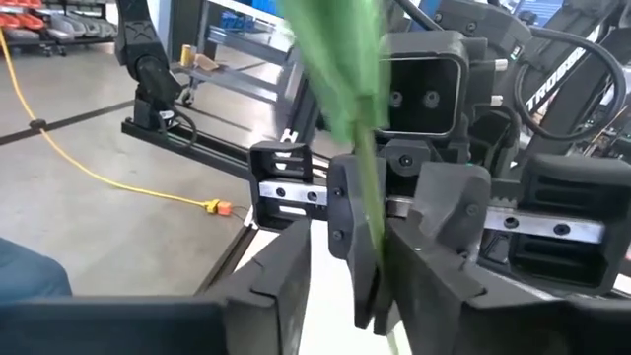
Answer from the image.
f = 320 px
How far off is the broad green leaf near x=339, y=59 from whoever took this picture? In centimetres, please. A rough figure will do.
7 cm
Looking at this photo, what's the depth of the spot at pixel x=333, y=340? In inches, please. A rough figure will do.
12 in
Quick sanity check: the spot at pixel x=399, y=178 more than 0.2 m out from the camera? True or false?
false
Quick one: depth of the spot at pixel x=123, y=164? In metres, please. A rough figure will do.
1.81 m
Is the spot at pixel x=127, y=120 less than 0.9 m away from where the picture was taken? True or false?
true
